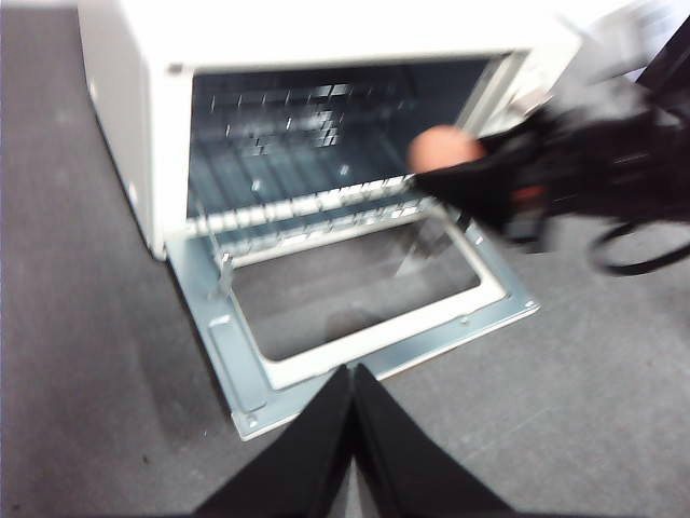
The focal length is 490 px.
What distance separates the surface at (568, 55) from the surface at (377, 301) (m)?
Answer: 0.278
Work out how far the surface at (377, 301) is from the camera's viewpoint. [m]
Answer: 0.464
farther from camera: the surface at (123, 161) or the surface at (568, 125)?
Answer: surface at (123, 161)
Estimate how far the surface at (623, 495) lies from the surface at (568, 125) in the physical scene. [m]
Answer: 0.314
